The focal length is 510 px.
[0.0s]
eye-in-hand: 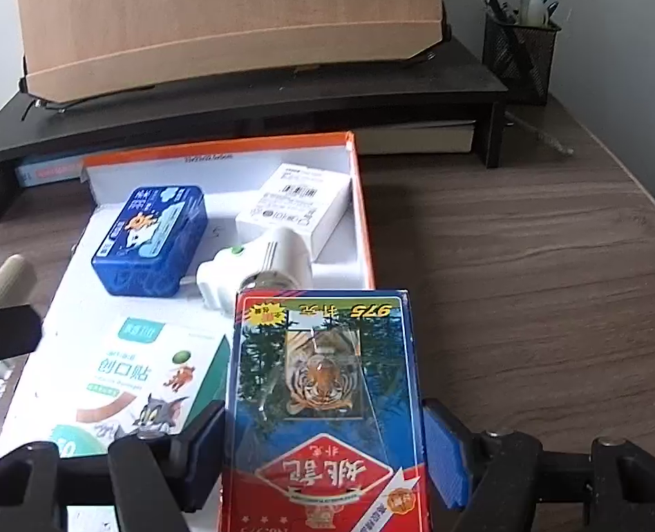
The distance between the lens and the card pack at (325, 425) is 5.0 in.
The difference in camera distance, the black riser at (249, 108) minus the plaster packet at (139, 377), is 5.5 in.
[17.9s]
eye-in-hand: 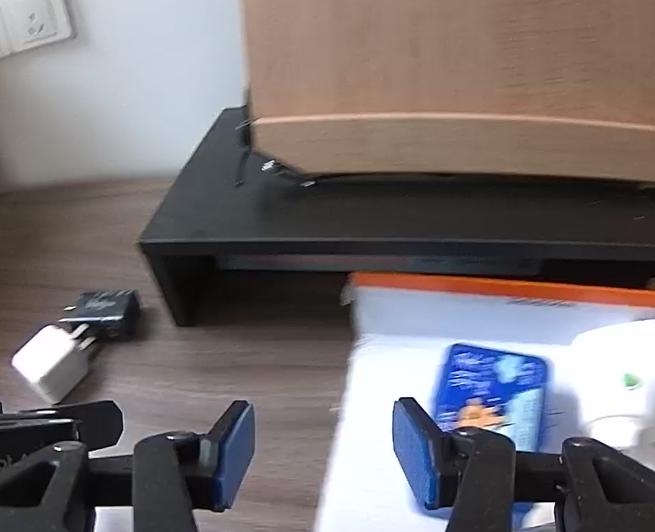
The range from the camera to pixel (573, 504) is 2.7 in.
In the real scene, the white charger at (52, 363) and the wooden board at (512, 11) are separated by 14.0 in, point to point.
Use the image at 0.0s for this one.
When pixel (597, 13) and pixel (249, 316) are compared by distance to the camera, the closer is pixel (249, 316).
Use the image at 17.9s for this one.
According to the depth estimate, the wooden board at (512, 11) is 10.4 in from the camera.
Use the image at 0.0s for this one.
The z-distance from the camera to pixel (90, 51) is 15.9 in.
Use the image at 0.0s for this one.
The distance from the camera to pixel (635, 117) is 25.6 in.
